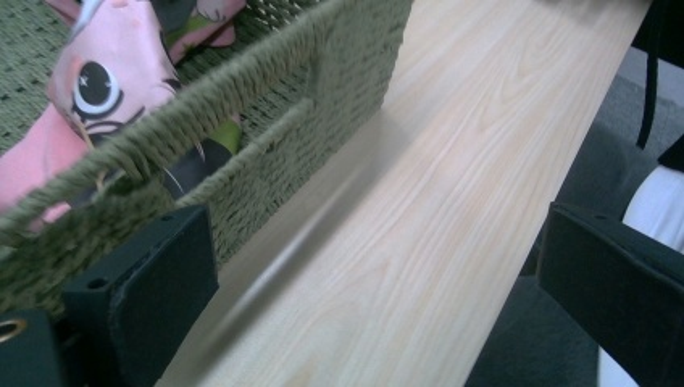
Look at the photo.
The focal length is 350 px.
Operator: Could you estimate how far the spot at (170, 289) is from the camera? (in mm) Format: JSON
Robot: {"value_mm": 71}
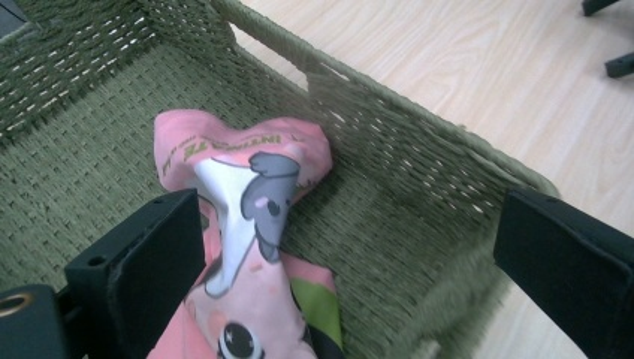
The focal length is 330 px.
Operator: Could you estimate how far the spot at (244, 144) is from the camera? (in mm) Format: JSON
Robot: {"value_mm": 214}
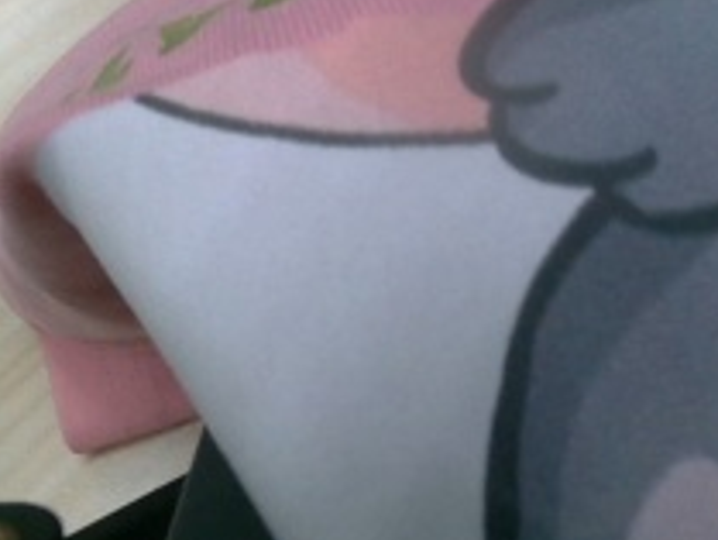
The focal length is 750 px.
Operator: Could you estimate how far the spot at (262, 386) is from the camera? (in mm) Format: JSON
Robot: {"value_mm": 64}
